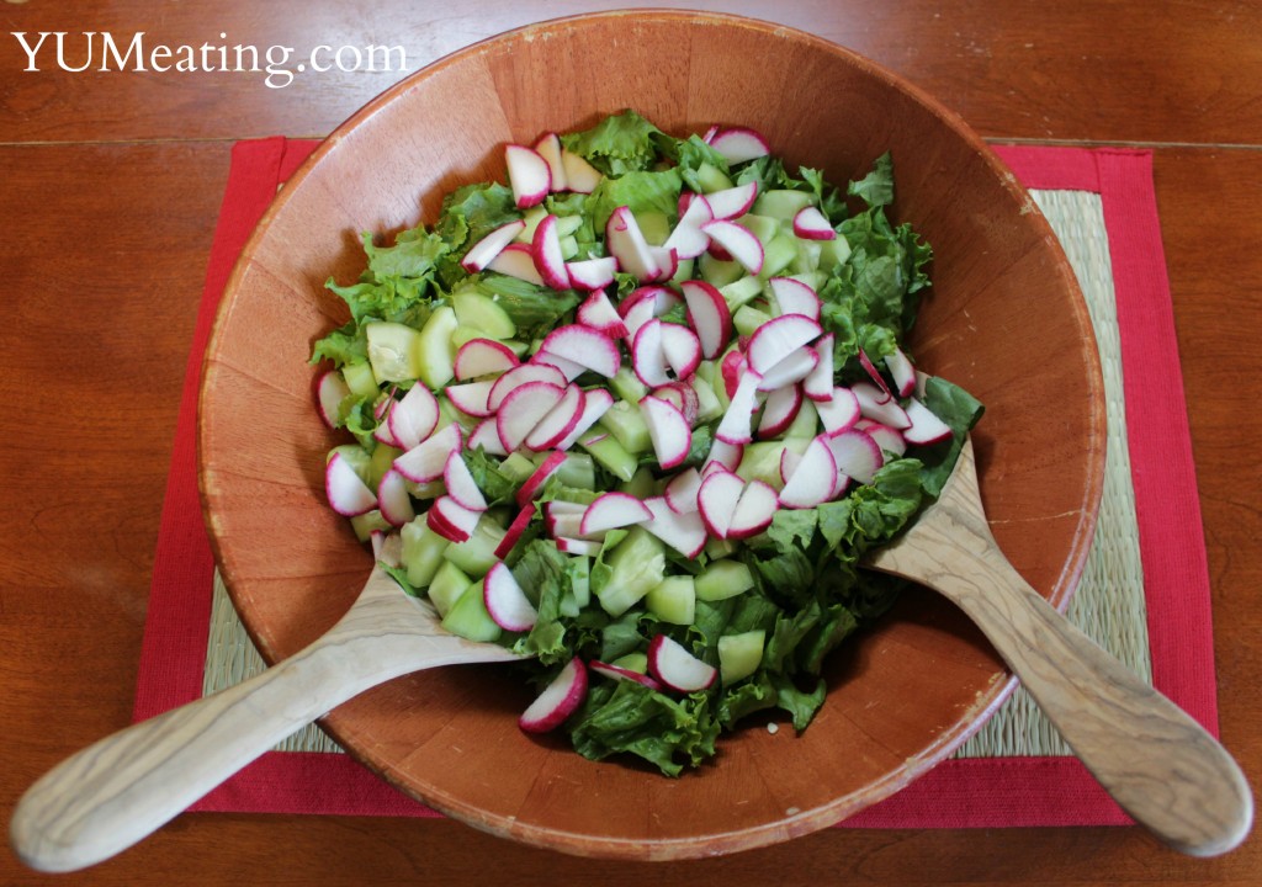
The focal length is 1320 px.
- What's the camera depth reading for the red radish located at (780, 340)?
a: 286mm
b: 146mm
c: 559mm
d: 1094mm
- c
- In this picture, how far from the camera is the sliced radish located at (584, 349)?
a: 349mm
b: 572mm
- b
- Which one's nearer, the large wooden salad bowl located at (956, 340) or the wooden serving spoon located at (224, 731)?
a: the large wooden salad bowl
b: the wooden serving spoon
- b
- What's the range from the camera to the red placemat located at (944, 781)?
a: 324mm
b: 600mm
c: 175mm
d: 1112mm
- b
